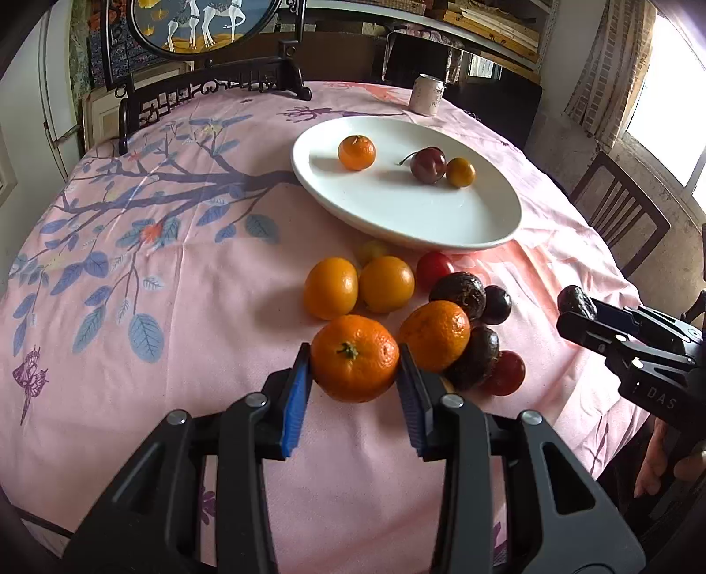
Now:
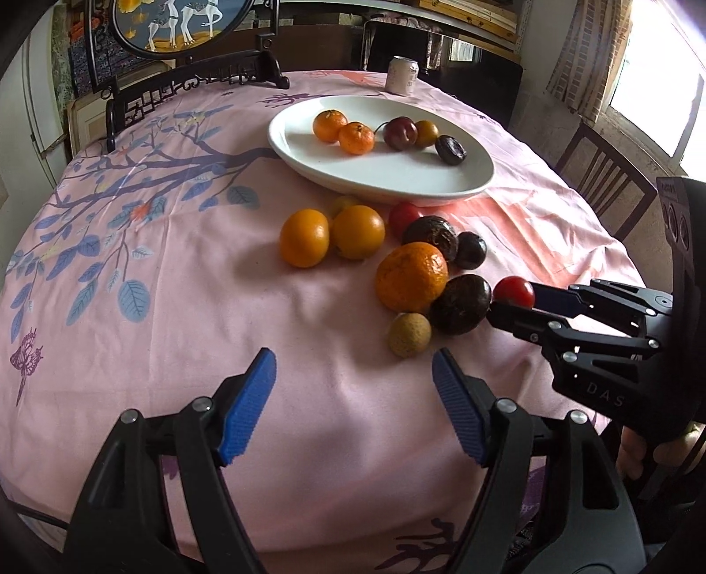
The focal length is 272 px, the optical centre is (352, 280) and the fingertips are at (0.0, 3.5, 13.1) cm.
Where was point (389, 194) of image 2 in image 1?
[420, 243]
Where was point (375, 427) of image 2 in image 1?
[395, 485]
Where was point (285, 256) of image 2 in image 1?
[310, 307]
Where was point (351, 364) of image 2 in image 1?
[375, 423]
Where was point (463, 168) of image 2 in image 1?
[490, 208]
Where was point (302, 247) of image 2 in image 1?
[329, 300]
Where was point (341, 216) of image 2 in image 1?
[371, 266]
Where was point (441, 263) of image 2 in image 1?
[462, 325]
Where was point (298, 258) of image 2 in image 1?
[323, 310]
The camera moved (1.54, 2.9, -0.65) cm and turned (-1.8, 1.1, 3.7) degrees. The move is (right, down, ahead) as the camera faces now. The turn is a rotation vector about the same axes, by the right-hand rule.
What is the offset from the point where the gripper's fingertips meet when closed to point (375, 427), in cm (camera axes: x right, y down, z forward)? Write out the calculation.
Match in image 1: (395, 485)
Lens distortion: too large to triangulate
Depth ~ 12.3 cm
Right of the camera ~ 1.2 cm
Down from the camera ~ 7.5 cm
Offset = (right, down, depth) - fingertips = (1.2, 7.5, 12.3) - (0.0, 3.5, 13.1) = (1.2, 4.0, -0.8) cm
Between the fingers? no
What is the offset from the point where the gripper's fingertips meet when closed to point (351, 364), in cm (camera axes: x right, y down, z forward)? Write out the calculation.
Match in image 1: (375, 423)
Lens distortion: too large to triangulate
Depth ~ 14.5 cm
Right of the camera = (x - centre x) * depth / focal length = (351 - 352) * 14.5 / 272 = -0.1 cm
Down from the camera = (y - centre y) * depth / focal length = (364 - 280) * 14.5 / 272 = 4.5 cm
Offset = (right, down, depth) - fingertips = (-0.1, 4.5, 14.5) - (0.0, 3.5, 13.1) = (-0.1, 1.0, 1.4) cm
Between the fingers? maybe
